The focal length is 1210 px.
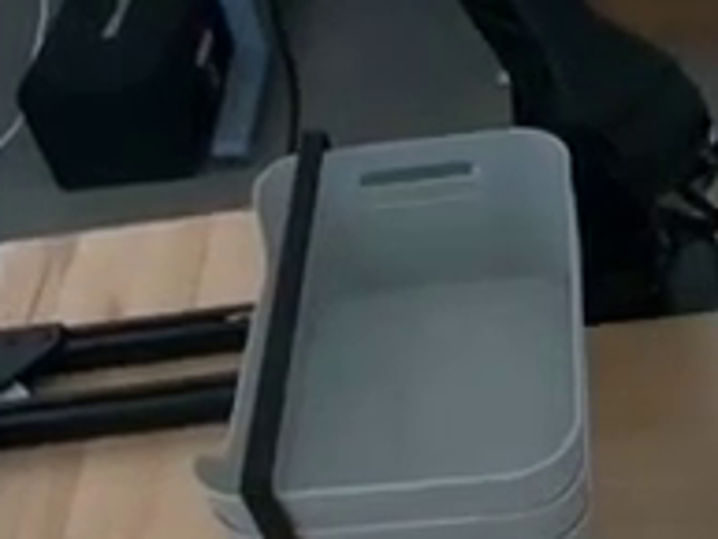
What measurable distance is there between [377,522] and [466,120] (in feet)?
6.584

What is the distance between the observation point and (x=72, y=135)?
2353mm

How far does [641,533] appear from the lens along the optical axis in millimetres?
510

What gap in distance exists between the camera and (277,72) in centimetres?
262.4

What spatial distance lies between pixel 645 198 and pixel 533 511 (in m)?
0.202

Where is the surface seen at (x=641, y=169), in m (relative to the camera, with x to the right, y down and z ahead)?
(0.128, -0.045, 0.538)

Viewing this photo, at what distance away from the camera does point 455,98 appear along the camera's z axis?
7.968ft

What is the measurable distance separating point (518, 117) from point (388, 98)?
1931mm

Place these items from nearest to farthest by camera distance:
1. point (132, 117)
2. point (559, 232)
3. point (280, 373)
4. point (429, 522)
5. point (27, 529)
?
point (429, 522)
point (280, 373)
point (559, 232)
point (27, 529)
point (132, 117)

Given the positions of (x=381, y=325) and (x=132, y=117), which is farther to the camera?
(x=132, y=117)

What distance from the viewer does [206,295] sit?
75.8cm

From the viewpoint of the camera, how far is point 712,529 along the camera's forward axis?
502 mm

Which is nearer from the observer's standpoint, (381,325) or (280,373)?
(280,373)

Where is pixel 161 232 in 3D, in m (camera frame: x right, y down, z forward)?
(-0.124, -0.022, 0.819)

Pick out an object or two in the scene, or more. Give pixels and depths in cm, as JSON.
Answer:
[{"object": "pale shelf", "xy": [660, 537], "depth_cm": 50.6}]

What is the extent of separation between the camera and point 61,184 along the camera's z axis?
243.5cm

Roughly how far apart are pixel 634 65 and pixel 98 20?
205.7 cm

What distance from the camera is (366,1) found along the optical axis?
9.171ft
